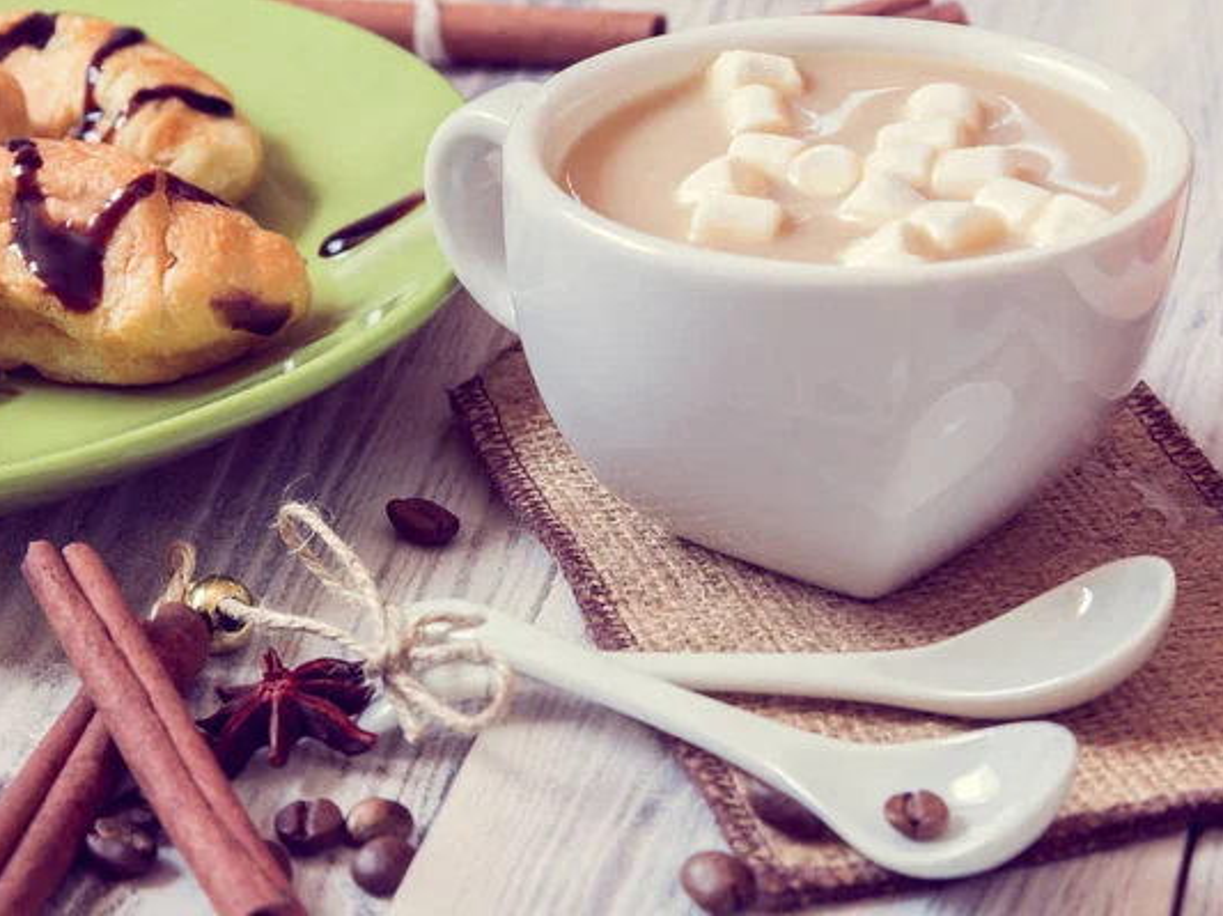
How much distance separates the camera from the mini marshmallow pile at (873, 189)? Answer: Approximately 42 cm
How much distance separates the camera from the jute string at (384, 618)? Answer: Approximately 41 cm
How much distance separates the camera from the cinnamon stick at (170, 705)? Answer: Approximately 41 cm
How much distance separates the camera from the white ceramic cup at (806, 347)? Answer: Approximately 40 cm
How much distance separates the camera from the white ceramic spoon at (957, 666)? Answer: Approximately 41 cm
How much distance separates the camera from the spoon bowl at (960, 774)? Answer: Approximately 39 cm
